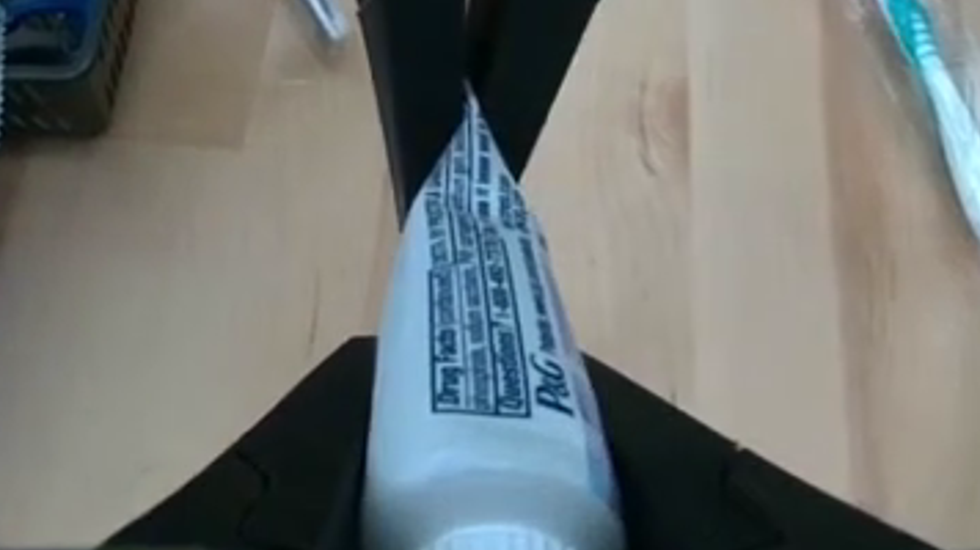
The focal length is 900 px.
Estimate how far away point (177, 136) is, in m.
0.281
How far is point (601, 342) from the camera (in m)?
0.248
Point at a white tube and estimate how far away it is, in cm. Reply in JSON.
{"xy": [491, 482], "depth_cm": 6.9}
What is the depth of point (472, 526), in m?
0.067
